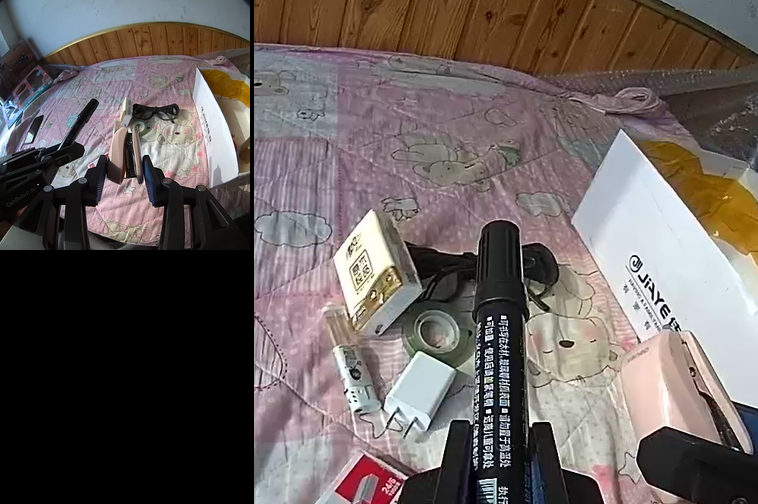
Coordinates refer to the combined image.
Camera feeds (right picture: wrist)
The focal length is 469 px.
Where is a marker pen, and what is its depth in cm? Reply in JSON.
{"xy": [497, 407], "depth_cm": 11.0}
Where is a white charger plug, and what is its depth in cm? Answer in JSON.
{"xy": [416, 396], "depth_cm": 28.2}
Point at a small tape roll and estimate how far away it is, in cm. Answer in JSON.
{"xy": [435, 335], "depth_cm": 33.8}
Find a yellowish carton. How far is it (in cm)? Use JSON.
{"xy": [377, 282], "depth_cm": 30.2}
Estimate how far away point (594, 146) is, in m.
0.643
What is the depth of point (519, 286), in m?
0.135
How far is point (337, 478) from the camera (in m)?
0.238
